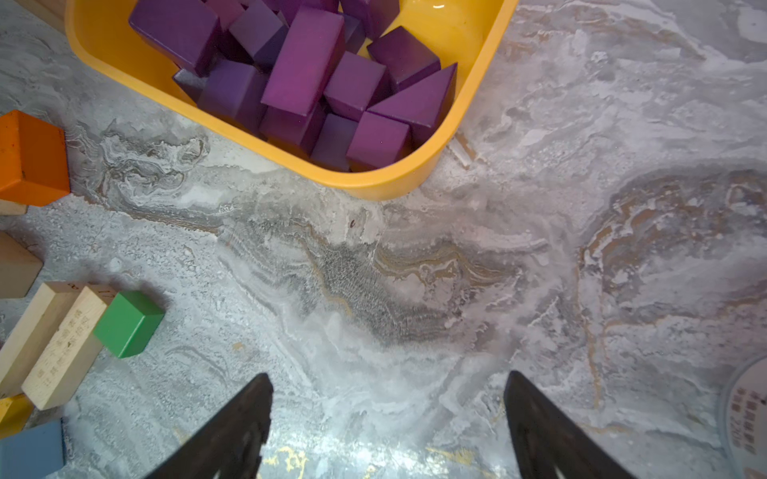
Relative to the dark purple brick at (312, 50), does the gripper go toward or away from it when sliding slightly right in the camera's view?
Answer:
away from
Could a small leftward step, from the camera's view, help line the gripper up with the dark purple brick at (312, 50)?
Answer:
yes
